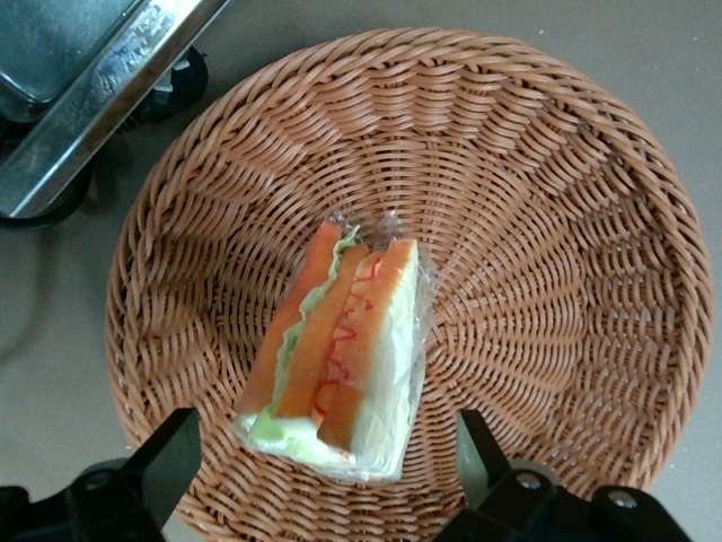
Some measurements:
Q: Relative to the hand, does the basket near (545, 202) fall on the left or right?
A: right
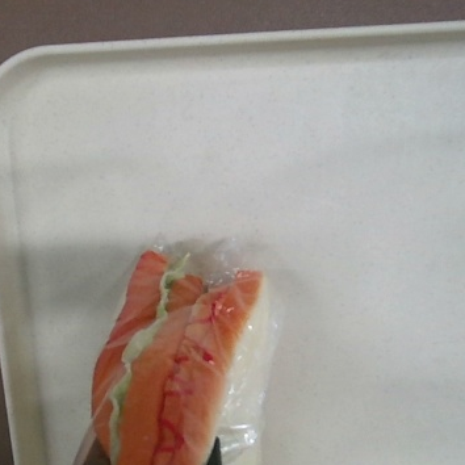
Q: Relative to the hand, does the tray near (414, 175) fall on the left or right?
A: right
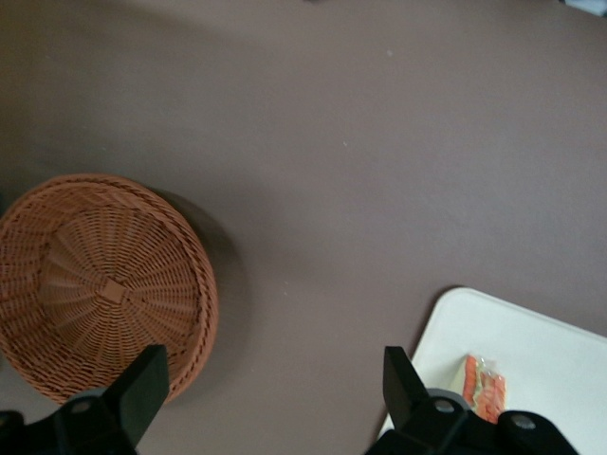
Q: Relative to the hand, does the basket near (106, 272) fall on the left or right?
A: left
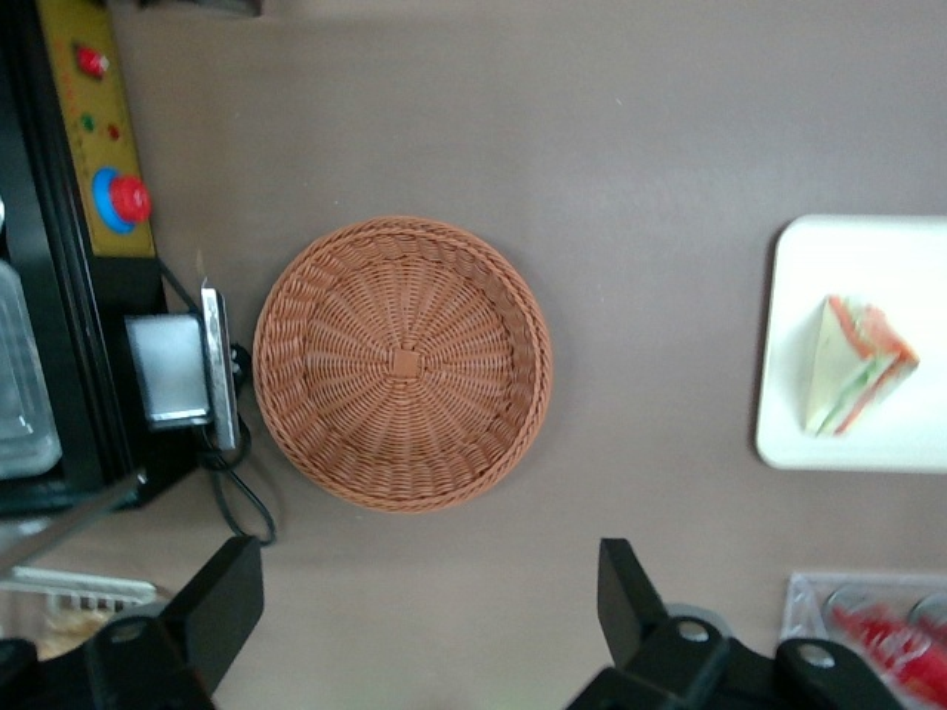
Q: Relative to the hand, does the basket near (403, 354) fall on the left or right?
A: left
